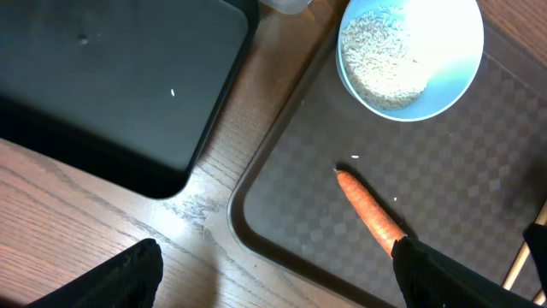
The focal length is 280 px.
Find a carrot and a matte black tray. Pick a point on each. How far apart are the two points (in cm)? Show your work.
Carrot: pixel (386, 231), depth ≈ 26.7 cm
Matte black tray: pixel (120, 68), depth ≈ 24.7 cm
Offset across the image ≈ 28.9 cm
Depth offset = 26.7 - 24.7 = 2.0 cm
Straight-line distance = sqrt(offset across the image^2 + depth offset^2) = sqrt(28.9^2 + 2.0^2) = 29.0 cm
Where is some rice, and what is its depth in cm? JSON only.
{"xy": [382, 64], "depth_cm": 24.8}
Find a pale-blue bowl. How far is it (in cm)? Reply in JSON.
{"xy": [445, 20], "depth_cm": 23.7}
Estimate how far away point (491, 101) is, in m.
0.278
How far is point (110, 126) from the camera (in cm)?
25.4
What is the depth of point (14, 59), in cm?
23.9
